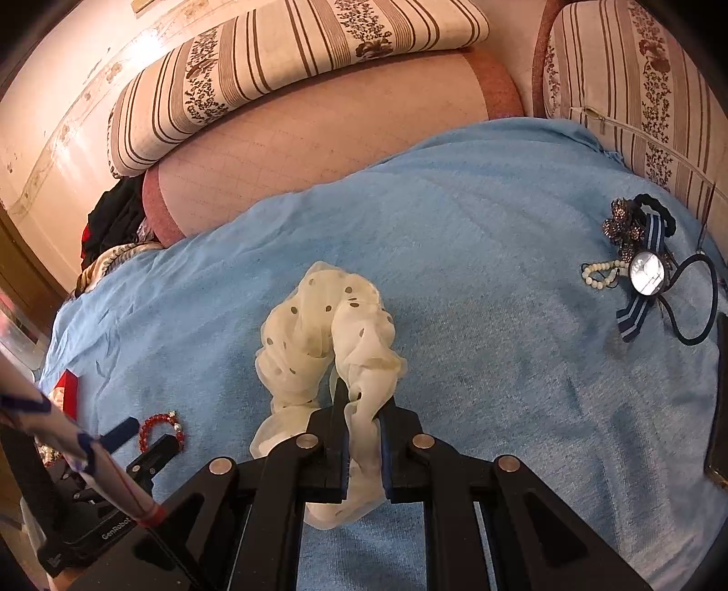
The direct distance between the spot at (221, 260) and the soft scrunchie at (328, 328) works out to 0.262 metres.
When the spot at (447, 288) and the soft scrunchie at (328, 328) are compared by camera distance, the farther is the spot at (447, 288).
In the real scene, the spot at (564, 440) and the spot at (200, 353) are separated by 0.297 metres, point to point.
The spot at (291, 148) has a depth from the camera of 0.394 metres.
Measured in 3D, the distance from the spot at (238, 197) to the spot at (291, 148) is 0.129 metres.
